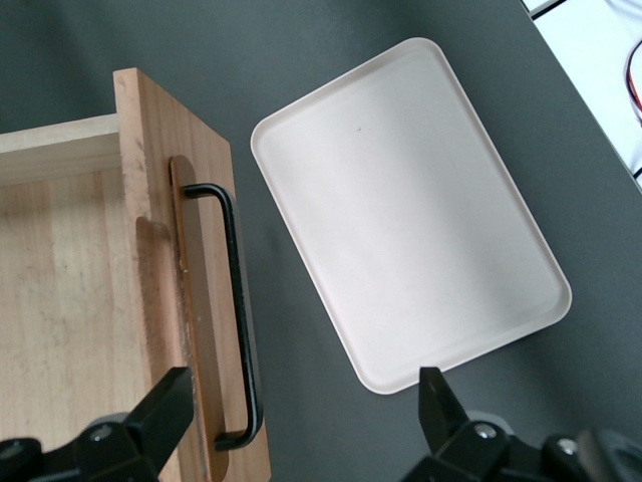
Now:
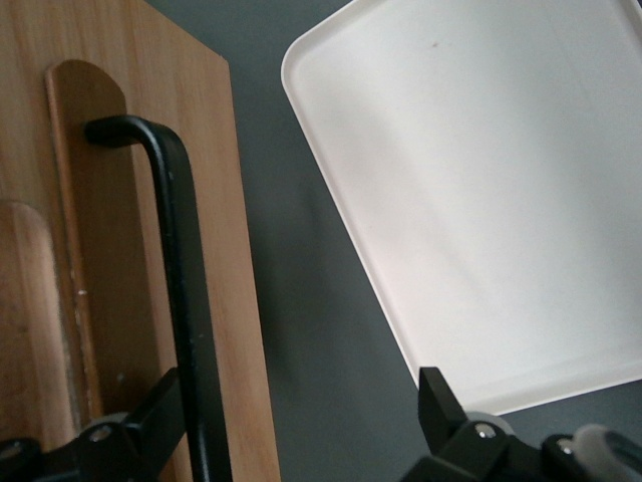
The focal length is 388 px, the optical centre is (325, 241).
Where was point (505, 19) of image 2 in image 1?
[402, 116]
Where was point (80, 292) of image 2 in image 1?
[185, 271]
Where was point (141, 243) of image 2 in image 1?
[206, 249]
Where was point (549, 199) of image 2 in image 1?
[436, 232]
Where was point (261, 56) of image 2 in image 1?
[234, 130]
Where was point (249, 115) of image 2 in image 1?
hidden
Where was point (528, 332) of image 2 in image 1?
[428, 324]
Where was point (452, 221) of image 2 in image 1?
[375, 248]
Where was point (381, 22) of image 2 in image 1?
[322, 112]
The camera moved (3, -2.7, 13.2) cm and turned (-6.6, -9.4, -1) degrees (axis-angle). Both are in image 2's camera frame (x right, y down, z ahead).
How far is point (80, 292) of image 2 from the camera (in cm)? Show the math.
Match in image 1: (185, 271)
Lens distortion: small
Without the rotation = (185, 271) rotated by (6.6, 9.4, 1) degrees = (254, 224)
Parallax in x = 254 - 80 = 174 px
Pixels from centre = 254 - 325 = -71 px
Depth = (focal length · move right - pixels from centre · move ahead) / parallax = (388 · 3 - (-71) · 13.2) / 174 = (1164 - (-937.2)) / 174 = 2101.2 / 174 = 12.1 cm
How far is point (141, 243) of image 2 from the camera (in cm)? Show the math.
Match in image 1: (206, 249)
Lens distortion: small
Without the rotation = (206, 249) rotated by (6.6, 9.4, 1) degrees = (273, 203)
Parallax in x = 273 - 141 = 132 px
Pixels from centre = 273 - 325 = -52 px
Depth = (focal length · move right - pixels from centre · move ahead) / parallax = (388 · 3 - (-52) · 13.2) / 132 = (1164 - (-686.4)) / 132 = 1850.4 / 132 = 14.0 cm
